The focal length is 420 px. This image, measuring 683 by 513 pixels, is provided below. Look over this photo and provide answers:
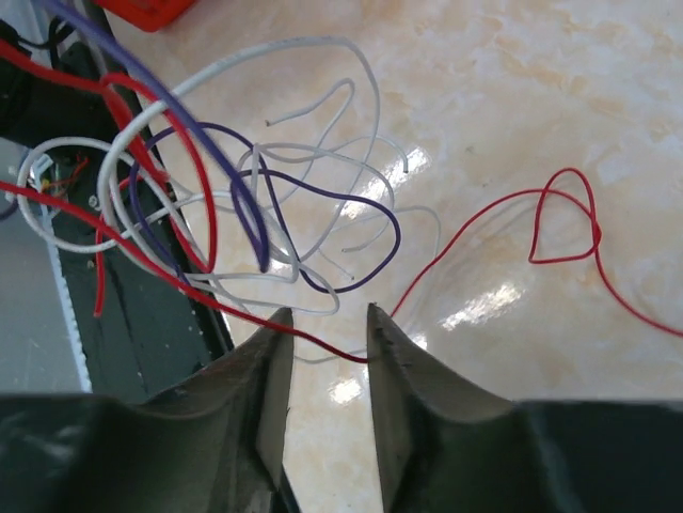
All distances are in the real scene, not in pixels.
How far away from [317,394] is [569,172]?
0.623 ft

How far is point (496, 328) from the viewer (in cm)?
22.0

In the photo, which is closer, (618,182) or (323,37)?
(618,182)

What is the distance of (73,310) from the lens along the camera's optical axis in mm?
357

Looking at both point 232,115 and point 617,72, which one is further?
point 232,115

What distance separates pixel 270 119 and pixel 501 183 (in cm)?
17.1

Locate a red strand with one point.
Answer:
[475, 217]

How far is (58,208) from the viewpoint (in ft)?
1.26

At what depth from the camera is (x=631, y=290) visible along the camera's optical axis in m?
0.20

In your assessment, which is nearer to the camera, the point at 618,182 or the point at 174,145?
the point at 618,182

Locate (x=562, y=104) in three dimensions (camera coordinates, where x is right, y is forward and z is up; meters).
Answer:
(0.120, 0.224, 0.084)

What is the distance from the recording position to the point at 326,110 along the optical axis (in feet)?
0.94

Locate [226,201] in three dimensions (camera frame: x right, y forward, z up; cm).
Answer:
(-8.5, 31.1, 4.4)

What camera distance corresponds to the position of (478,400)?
0.07m

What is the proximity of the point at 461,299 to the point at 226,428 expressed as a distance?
7.40 inches

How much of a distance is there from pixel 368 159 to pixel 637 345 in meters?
0.18

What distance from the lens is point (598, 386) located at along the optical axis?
0.20 meters

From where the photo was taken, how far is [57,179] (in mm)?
391
